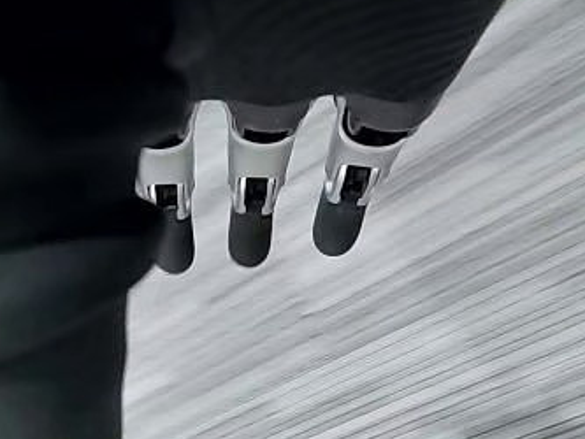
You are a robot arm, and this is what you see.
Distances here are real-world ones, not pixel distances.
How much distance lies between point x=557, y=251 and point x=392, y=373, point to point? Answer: 0.186 metres
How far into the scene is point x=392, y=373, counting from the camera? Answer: 0.551 metres
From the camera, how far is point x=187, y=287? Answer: 0.581 metres
